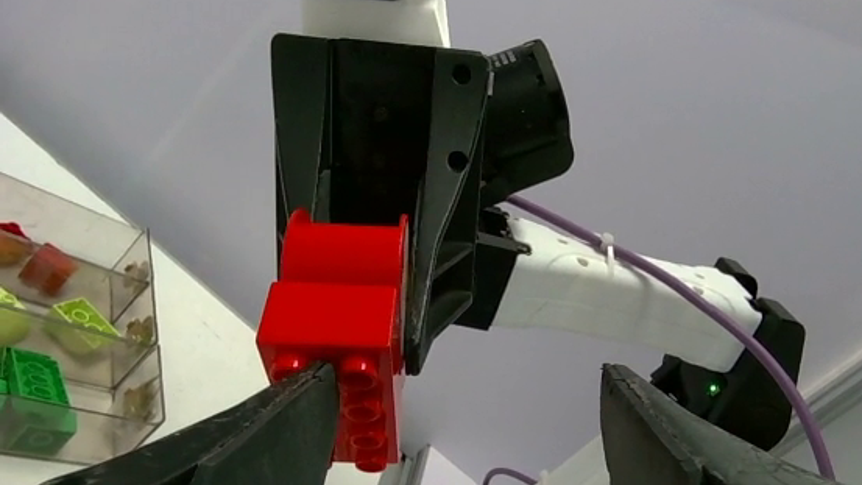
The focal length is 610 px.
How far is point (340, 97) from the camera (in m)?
0.238
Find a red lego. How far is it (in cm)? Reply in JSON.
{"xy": [50, 269], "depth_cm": 52.6}
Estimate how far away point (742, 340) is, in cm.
39.7
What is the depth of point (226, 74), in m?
0.695
